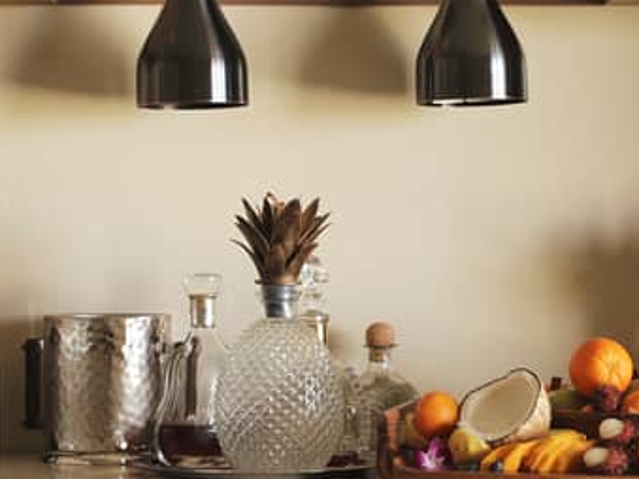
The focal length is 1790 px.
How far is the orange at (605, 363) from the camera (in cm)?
240.2
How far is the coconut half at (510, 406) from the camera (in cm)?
230.9
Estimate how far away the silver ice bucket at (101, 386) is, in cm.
253.5
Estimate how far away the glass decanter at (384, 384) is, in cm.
250.4
